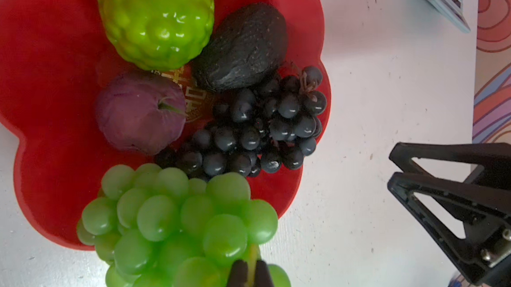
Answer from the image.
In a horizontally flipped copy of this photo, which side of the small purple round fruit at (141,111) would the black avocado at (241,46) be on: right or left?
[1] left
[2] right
1
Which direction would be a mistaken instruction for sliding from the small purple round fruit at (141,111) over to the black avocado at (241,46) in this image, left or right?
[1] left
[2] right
1
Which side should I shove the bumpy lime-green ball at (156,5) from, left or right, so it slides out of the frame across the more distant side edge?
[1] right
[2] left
2
